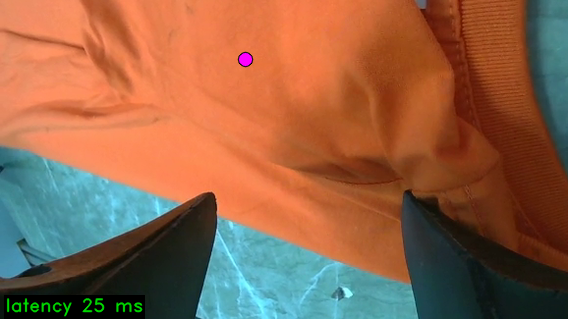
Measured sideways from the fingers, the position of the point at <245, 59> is 0.027 metres left.
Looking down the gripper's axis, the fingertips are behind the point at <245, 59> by 0.054 metres.
